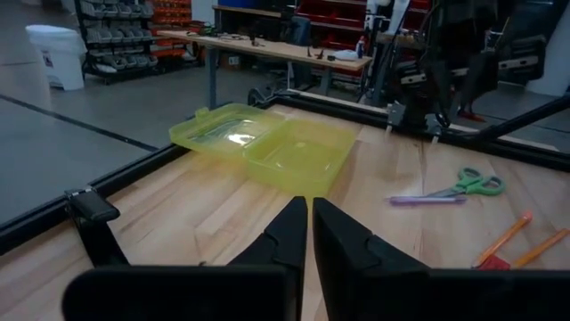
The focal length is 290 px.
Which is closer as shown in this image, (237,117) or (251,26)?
(237,117)

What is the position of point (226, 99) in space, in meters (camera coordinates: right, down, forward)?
(-0.663, -0.702, 3.170)

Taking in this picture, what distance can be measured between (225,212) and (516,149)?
0.654 m

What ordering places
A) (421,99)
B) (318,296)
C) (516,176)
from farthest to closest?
(421,99), (516,176), (318,296)

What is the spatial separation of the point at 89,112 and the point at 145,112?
0.487m

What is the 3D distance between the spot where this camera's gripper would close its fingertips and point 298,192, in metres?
0.316

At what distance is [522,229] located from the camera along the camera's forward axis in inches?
16.03

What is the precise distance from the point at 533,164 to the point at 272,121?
57.2 centimetres

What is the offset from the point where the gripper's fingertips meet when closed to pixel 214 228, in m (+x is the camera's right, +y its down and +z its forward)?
(-0.096, 0.058, 0.229)

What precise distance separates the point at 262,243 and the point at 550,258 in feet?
1.499

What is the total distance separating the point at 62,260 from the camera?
275 mm

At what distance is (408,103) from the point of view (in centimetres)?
68.5

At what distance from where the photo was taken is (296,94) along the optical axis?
32.81 inches

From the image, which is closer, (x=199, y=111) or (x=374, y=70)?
(x=199, y=111)

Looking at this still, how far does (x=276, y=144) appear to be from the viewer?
54.3 cm

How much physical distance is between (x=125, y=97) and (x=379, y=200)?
3.393 metres

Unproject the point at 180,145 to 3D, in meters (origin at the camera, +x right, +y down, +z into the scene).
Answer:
(-0.178, -0.029, 0.480)

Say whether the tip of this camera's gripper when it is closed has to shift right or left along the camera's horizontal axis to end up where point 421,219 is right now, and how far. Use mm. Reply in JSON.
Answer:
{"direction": "right", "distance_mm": 179}

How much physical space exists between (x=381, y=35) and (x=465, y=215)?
2143 millimetres

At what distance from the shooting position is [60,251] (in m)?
0.284

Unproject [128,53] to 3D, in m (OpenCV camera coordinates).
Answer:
(-2.026, -1.410, 3.659)

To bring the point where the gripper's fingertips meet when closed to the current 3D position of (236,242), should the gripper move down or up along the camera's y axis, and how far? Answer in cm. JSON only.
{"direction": "down", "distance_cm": 7.0}

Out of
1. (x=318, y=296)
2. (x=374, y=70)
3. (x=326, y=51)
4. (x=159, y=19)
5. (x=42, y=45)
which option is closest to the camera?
(x=318, y=296)

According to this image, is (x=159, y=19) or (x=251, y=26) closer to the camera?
(x=251, y=26)

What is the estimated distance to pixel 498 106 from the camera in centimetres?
363.8

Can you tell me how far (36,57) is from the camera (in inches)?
140.59

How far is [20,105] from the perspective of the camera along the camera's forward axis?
2.660m
